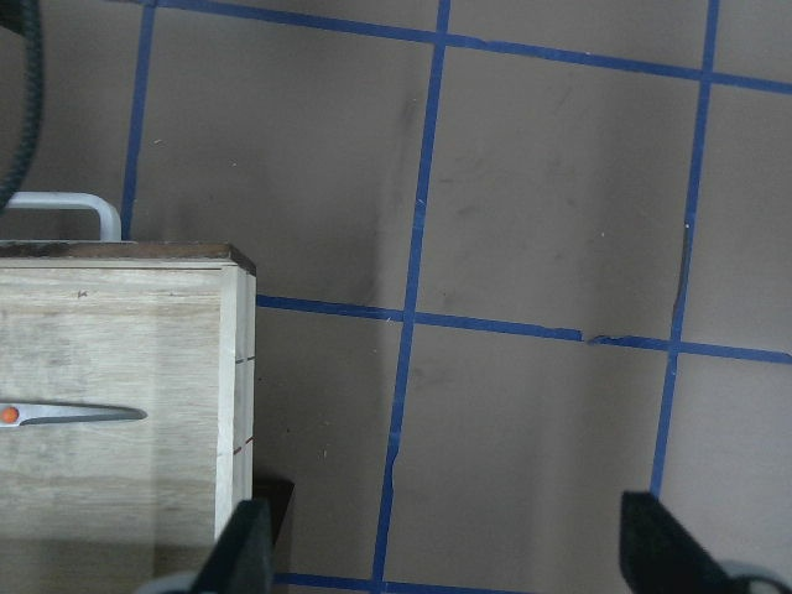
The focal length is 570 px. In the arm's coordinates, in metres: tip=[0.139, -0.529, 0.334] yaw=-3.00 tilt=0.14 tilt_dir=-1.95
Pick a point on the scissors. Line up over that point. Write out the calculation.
Scissors: at (15, 413)
Spot straight below the gripper: (389, 373)
Gap right in the image ≈ -0.241 m
Gap up in the image ≈ -0.005 m
Image right, in the arm's axes = (cos(yaw), sin(yaw)) = (cos(-3.00), sin(-3.00)) = (-0.990, -0.141)
Image up, in the arm's axes = (-sin(yaw), cos(yaw)) = (0.141, -0.990)
Move = gap right × image right + gap up × image up = -0.241 × (-0.990, -0.141) + (-0.005) × (0.141, -0.990) = (0.238, 0.039) m
Target = tip + move = (0.139, -0.529) + (0.238, 0.039) = (0.377, -0.490) m
Distance to move = √(0.238² + 0.039²) = 0.241 m
Lined up before moving (within 0.02 m)? 0.241 ≥ 0.02, so no
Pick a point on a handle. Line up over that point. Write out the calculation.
Handle: at (45, 201)
Spot straight below the gripper: (389, 373)
Gap right in the image ≈ -0.208 m
Gap up in the image ≈ 0.125 m
Image right, in the arm's axes = (cos(yaw), sin(yaw)) = (cos(-3.00), sin(-3.00)) = (-0.990, -0.141)
Image up, in the arm's axes = (-sin(yaw), cos(yaw)) = (0.141, -0.990)
Move = gap right × image right + gap up × image up = -0.208 × (-0.990, -0.141) + 0.125 × (0.141, -0.990) = (0.224, -0.094) m
Target = tip + move = (0.139, -0.529) + (0.224, -0.094) = (0.363, -0.623) m
Distance to move = √(0.224² + (-0.094)²) = 0.243 m
Lined up before moving (within 0.02 m)? 0.243 ≥ 0.02, so no
